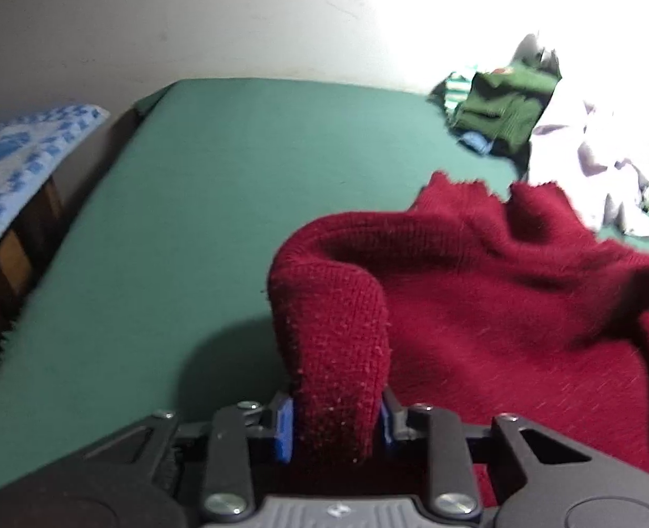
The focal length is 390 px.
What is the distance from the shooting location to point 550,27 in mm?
513

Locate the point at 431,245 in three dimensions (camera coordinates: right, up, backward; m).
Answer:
(0.063, 0.012, -0.224)

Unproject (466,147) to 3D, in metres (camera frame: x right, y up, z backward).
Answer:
(0.191, 0.161, -0.489)

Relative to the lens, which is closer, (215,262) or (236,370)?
(236,370)

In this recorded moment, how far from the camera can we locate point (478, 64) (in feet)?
1.978

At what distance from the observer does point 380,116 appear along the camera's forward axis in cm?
52.5

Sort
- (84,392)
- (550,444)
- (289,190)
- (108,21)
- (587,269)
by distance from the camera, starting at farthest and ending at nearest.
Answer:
1. (108,21)
2. (289,190)
3. (587,269)
4. (84,392)
5. (550,444)

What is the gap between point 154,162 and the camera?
0.375 meters

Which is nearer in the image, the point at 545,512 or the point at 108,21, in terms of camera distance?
the point at 545,512

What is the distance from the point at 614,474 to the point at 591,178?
451 mm

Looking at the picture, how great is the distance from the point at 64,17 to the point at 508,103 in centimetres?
72.3

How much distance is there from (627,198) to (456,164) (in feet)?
0.790

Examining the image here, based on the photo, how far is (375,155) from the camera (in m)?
0.430

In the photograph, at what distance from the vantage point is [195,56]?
557 millimetres

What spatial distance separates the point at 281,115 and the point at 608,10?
2.281 ft

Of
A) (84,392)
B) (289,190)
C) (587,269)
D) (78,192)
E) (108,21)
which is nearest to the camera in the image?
(84,392)

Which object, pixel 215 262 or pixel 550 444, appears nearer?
pixel 550 444

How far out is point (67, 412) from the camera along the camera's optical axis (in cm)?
17.8

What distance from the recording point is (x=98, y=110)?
0.522m

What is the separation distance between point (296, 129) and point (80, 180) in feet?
1.656

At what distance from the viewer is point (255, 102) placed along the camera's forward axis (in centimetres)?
51.4

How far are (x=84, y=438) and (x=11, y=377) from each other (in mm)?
77

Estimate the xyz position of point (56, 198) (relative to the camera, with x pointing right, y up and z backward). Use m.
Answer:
(-0.468, 0.121, -0.559)
